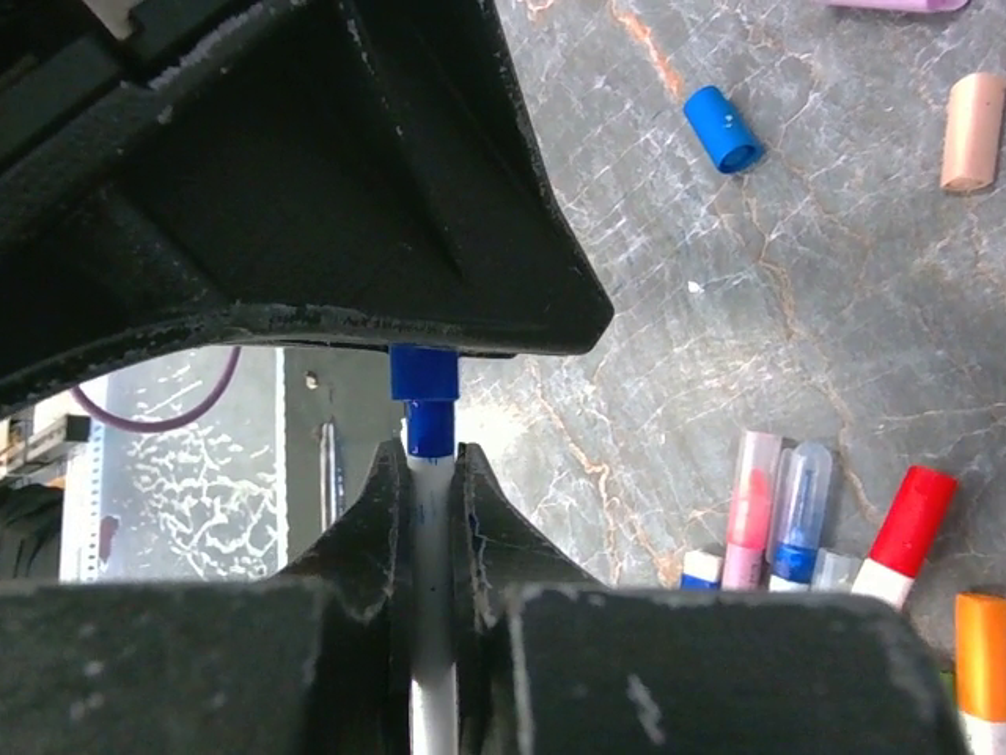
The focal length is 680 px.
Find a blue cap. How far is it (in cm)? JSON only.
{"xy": [720, 126], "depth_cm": 24.1}
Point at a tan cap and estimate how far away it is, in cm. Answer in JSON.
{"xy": [980, 90], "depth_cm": 19.1}
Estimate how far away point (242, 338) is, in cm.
8.3
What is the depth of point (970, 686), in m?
0.18
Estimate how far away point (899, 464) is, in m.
0.20
